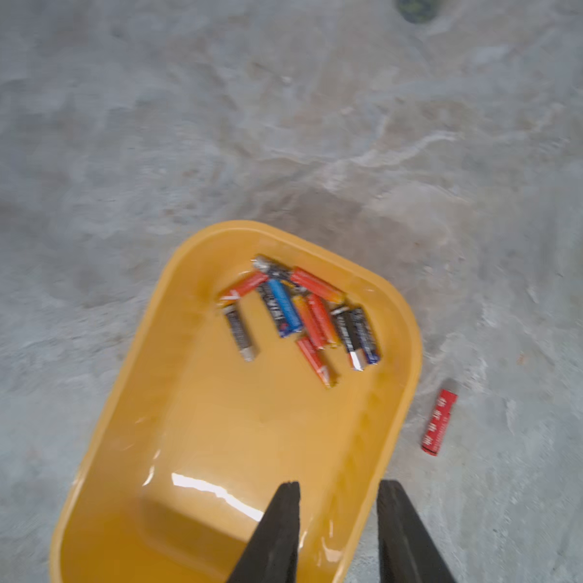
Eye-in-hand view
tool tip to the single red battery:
18.2 cm.
